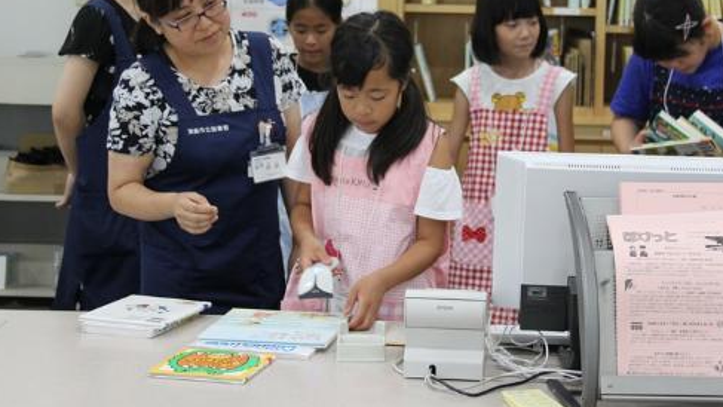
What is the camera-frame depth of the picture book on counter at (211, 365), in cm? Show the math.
Edges: (150, 373), (274, 358)
Real span across the line of sight ≈ 21.0 cm
Span in the image = √((274 − 150)² + (373 − 358)²) = 125 px
Focal length ≈ 980 px
Distance = focal length × real span ÷ span in the image = 980 × 21.0 ÷ 125 = 164.6 cm
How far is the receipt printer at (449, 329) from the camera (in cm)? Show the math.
Edges: (444, 289), (445, 379)
Real span across the line of sight ≈ 15.1 cm
Span in the image = √((445 − 444)² + (379 − 289)²) = 90 px
Distance = focal length × real span ÷ span in the image = 980 × 15.1 ÷ 90 = 164.4 cm
